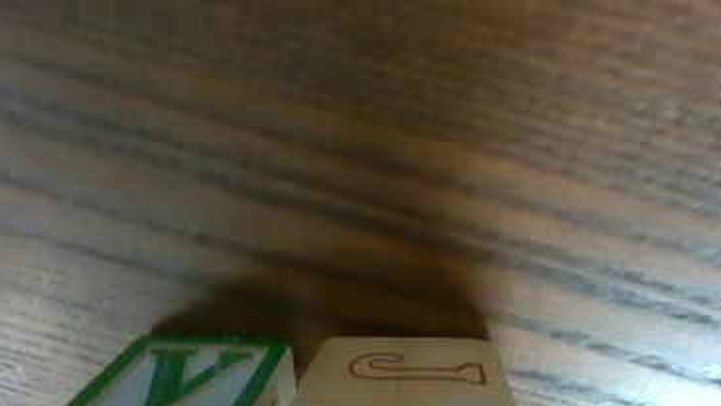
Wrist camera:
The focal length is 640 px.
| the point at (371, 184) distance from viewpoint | 10.4 centimetres |
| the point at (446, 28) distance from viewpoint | 9.5 centimetres |
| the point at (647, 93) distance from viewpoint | 9.2 centimetres |
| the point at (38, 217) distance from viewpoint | 11.9 centimetres |
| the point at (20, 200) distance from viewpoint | 11.8 centimetres |
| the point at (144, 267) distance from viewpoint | 11.7 centimetres |
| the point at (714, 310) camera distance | 9.9 centimetres |
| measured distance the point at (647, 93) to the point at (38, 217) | 10.5 centimetres |
